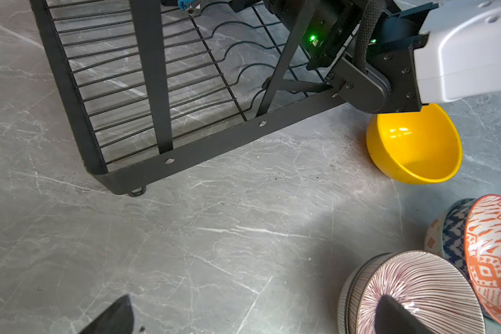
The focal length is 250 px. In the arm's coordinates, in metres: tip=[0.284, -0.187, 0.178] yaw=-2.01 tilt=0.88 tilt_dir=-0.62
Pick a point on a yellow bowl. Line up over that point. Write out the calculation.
Yellow bowl: pixel (412, 141)
Spot straight below the gripper: (217, 293)
Gap right in the image ≈ 0.251 m
Gap up in the image ≈ 0.170 m
Image right, in the arm's axes = (cos(yaw), sin(yaw)) = (cos(-2.01), sin(-2.01)) = (-0.425, -0.905)
Image up, in the arm's axes = (-sin(yaw), cos(yaw)) = (0.905, -0.425)
Move = gap right · image right + gap up · image up = 0.251 · (-0.425, -0.905) + 0.170 · (0.905, -0.425) = (0.047, -0.299) m
New position = tip + move = (0.284, -0.187) + (0.047, -0.299) = (0.331, -0.486) m
Distance to move = √(0.047² + (-0.299)²) = 0.303 m
Lined up before moving (within 0.02 m)? 0.303 ≥ 0.02, so no
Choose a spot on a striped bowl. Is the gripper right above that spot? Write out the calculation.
Striped bowl: pixel (415, 276)
Spot straight below the gripper: (217, 293)
Gap right in the image ≈ 0.183 m
Gap up in the image ≈ 0.012 m
Image right, in the arm's axes = (cos(yaw), sin(yaw)) = (cos(-2.01), sin(-2.01)) = (-0.425, -0.905)
Image up, in the arm's axes = (-sin(yaw), cos(yaw)) = (0.905, -0.425)
Move = gap right · image right + gap up · image up = 0.183 · (-0.425, -0.905) + 0.012 · (0.905, -0.425) = (-0.067, -0.171) m
New position = tip + move = (0.284, -0.187) + (-0.067, -0.171) = (0.217, -0.358) m
Distance to move = √((-0.067)² + (-0.171)²) = 0.184 m
Lined up (within 0.02 m)? 0.184 ≥ 0.02, so no
